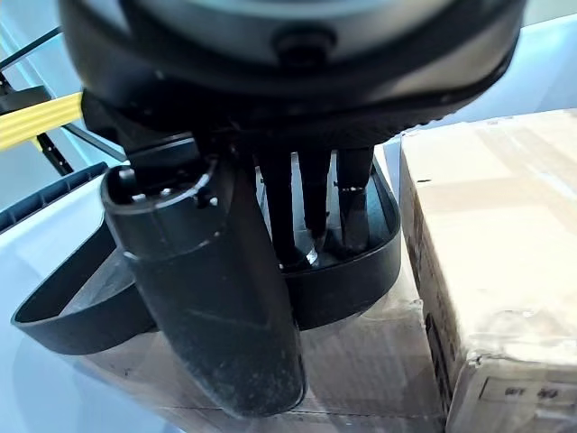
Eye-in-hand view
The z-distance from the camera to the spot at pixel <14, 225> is 9 in.
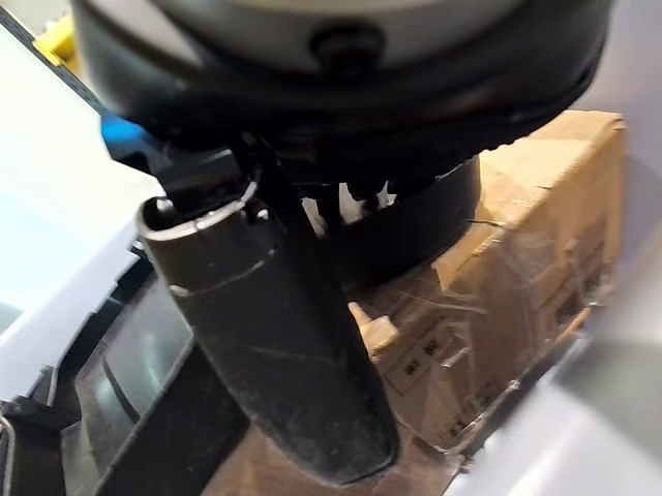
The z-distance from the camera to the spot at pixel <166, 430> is 4 in.
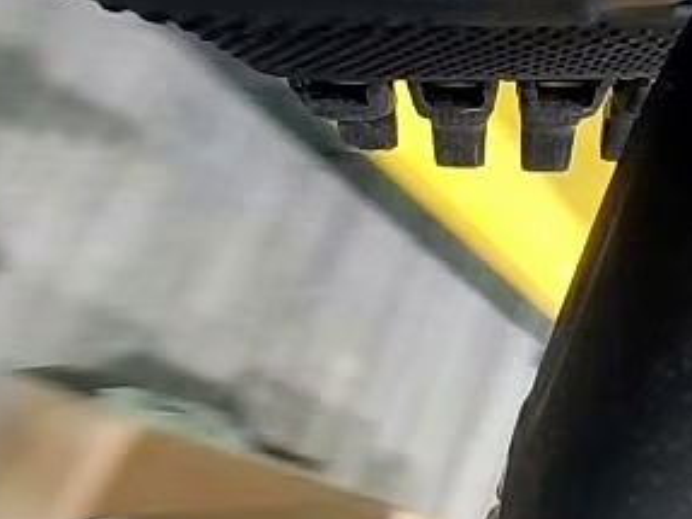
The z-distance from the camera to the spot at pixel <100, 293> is 27 in.
